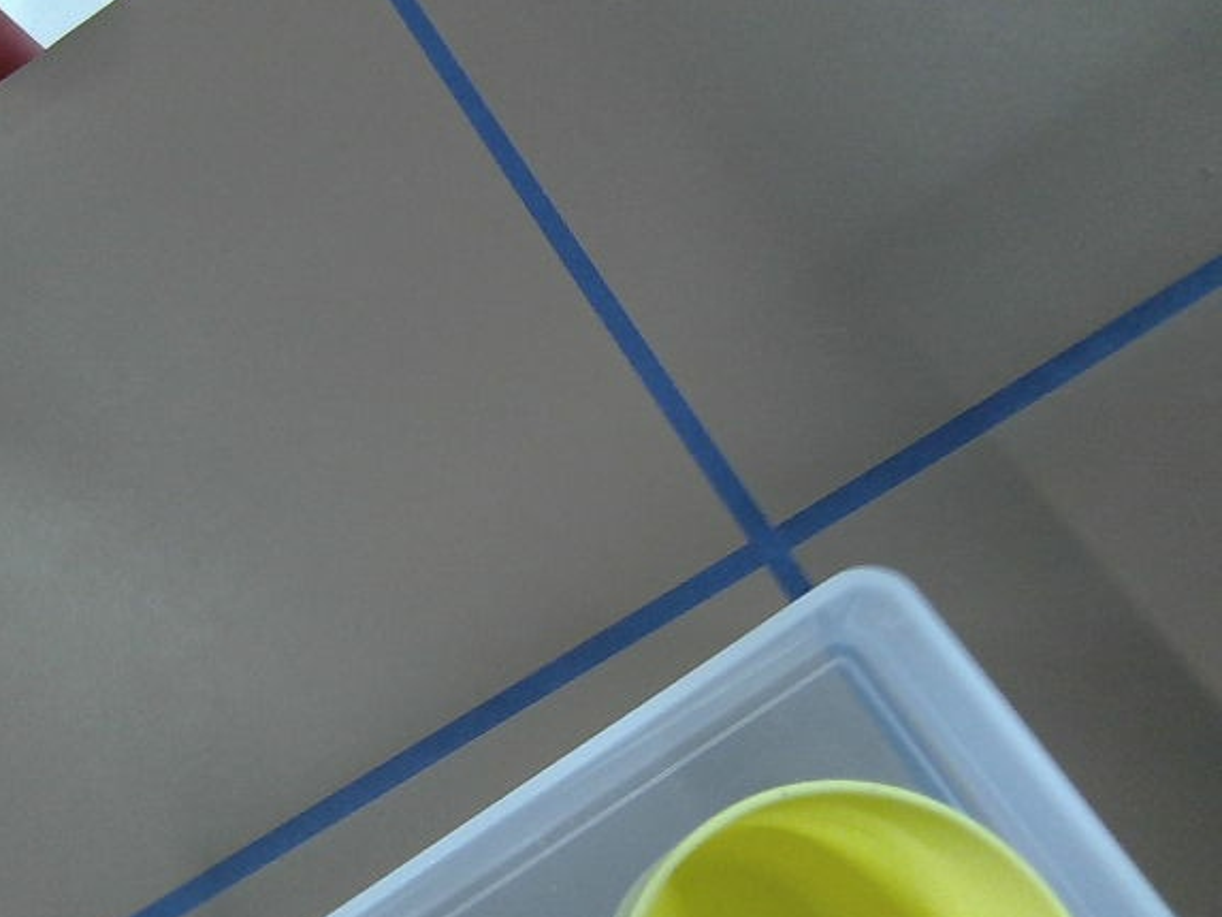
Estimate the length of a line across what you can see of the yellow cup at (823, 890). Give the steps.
Actual span ≈ 8.0 cm
Endpoints: (632, 890), (1050, 890)
Span in the image = 1050 - 632 = 418 px
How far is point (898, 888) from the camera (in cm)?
21.6
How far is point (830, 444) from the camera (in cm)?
34.8
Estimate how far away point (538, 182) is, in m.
0.406
